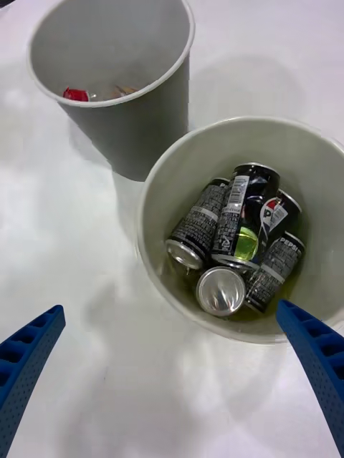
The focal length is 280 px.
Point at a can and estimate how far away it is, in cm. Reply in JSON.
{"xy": [243, 215], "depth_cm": 28.0}
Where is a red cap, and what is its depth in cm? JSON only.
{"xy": [75, 94], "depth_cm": 39.5}
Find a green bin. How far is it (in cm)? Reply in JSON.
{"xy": [153, 215], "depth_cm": 28.5}
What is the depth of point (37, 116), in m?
0.601
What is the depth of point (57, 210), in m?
0.523
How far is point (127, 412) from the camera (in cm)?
40.4
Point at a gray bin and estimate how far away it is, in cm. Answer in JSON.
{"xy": [137, 144], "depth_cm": 39.9}
